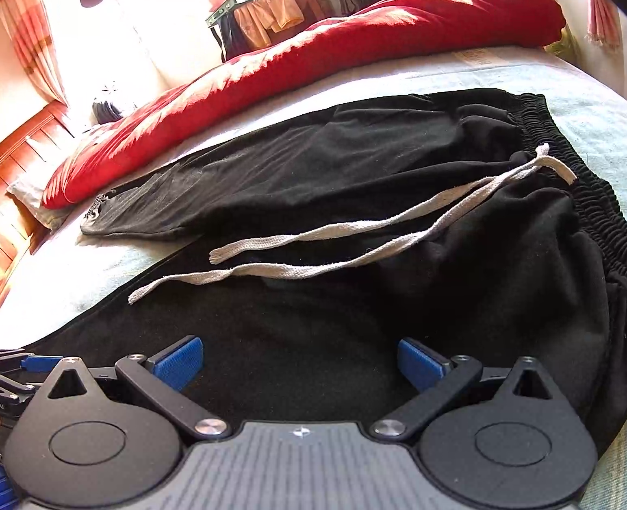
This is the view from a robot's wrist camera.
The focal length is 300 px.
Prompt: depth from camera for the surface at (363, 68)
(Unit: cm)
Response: That's 51.4 cm.

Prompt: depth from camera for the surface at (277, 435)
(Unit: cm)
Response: That's 5.4 cm.

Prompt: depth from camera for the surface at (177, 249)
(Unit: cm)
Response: That's 28.3 cm.

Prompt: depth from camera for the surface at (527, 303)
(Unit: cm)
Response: That's 11.3 cm.

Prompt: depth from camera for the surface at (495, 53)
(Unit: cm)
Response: That's 41.3 cm.

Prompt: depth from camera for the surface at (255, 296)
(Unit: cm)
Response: That's 19.0 cm.

